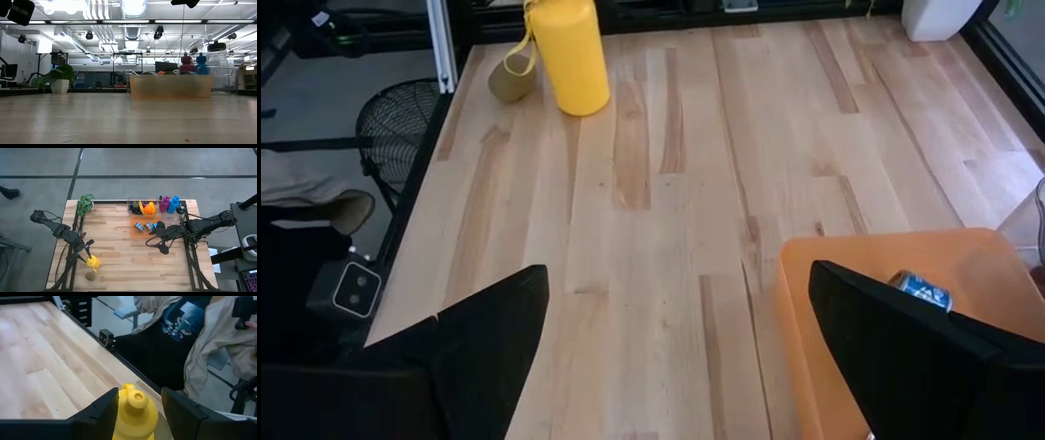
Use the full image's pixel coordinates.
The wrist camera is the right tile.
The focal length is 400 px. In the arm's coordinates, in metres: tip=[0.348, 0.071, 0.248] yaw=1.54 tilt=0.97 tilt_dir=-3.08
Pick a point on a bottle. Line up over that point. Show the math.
Bottle: at (569, 55)
Spot straight below the gripper: (701, 418)
Gap right in the picture ≈ -0.124 m
Gap up in the picture ≈ 0.354 m
Picture right, in the arm's axes = (cos(yaw), sin(yaw)) = (cos(1.54), sin(1.54)) = (0.031, 1.000)
Picture up, in the arm's axes = (-sin(yaw), cos(yaw)) = (-1.000, 0.031)
Move = gap right · picture right + gap up · picture up = -0.124 · (0.031, 1.000) + 0.354 · (-1.000, 0.031) = (-0.358, -0.113) m
Goal = tip + move = (0.348, 0.071) + (-0.358, -0.113) = (-0.010, -0.042) m
Length of the move = √((-0.358)² + (-0.113)²) = 0.375 m
Already lined up (within 0.02 m)? 0.375 ≥ 0.02, so no
